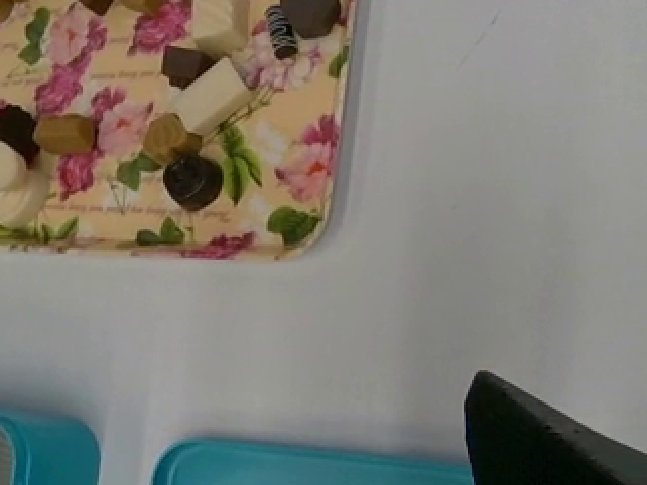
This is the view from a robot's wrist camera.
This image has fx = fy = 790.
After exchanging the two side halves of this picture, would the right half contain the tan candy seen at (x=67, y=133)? yes
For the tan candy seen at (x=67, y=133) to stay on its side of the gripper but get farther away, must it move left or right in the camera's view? left
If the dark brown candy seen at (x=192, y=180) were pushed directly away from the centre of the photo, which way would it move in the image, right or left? left
